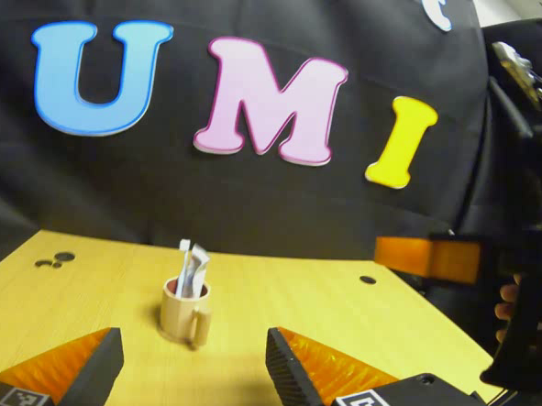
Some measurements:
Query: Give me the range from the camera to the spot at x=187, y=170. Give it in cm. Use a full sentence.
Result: Looking through the camera, the spot at x=187, y=170 is about 66.4 cm away.
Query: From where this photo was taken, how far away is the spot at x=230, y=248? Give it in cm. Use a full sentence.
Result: Measured from the camera, the spot at x=230, y=248 is 80.6 cm away.
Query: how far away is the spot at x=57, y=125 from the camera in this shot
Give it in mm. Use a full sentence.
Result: In this image, the depth of the spot at x=57, y=125 is roughly 509 mm.
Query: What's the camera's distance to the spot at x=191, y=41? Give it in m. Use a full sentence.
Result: Along the camera's viewing axis, the spot at x=191, y=41 is 0.545 m out.
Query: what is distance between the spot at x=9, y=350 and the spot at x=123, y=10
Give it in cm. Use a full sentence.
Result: The actual distance between the spot at x=9, y=350 and the spot at x=123, y=10 is close to 78.9 cm.
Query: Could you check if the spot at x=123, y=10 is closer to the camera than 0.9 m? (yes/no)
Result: Yes.
